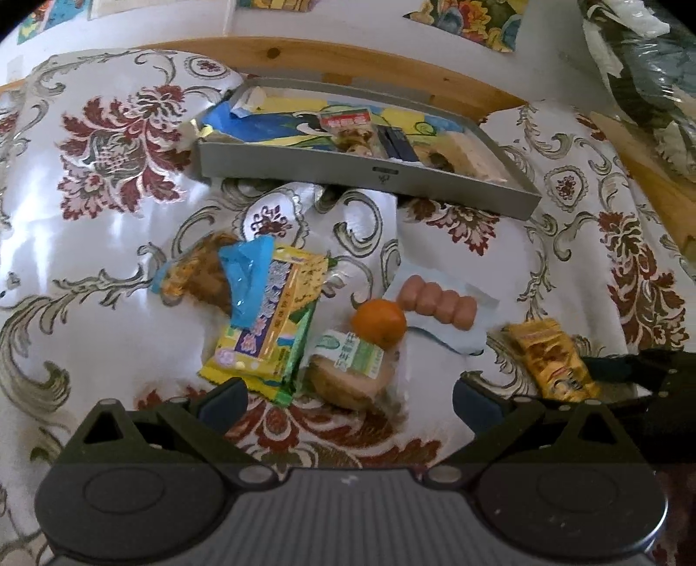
- Find the distance between the orange seen at x=378, y=321 and the camera. Answer in a sentence.
- From the lens, the orange seen at x=378, y=321 is about 21.6 centimeters away.
- how far is the sausage pack seen at x=437, y=300 from the grey tray seen at x=305, y=168 in real life
Answer in a sentence.
- In the real scene, the grey tray seen at x=305, y=168 and the sausage pack seen at x=437, y=300 are separated by 16.1 centimeters, point to point.
- Is the gold snack pouch seen at x=553, y=361 or the grey tray seen at x=305, y=168 the nearer one? Answer in a sentence.
- Of the gold snack pouch seen at x=553, y=361 and the grey tray seen at x=305, y=168, the one in front from the camera's view is the gold snack pouch.
- From this vantage point, how far off is the wrapped bun seen at x=348, y=370? Answer in a sentence.
- The camera's distance to the wrapped bun seen at x=348, y=370 comes out to 17.7 centimeters.
- How far is the spot at x=307, y=412 from where the picture was taken? Answer in a sentence.
- The distance from the camera to the spot at x=307, y=412 is 17.9 centimeters.
- What's the distance between the wooden rail seen at x=348, y=62 and the gold snack pouch seen at x=553, y=361? Answer in a sentence.
- The actual distance between the wooden rail seen at x=348, y=62 and the gold snack pouch seen at x=553, y=361 is close to 49.9 centimeters.
- Give the depth of the blue-ended packet seen at x=244, y=278 relative to the camera. Answer in a sentence.
- The camera's distance to the blue-ended packet seen at x=244, y=278 comes out to 20.3 centimeters.
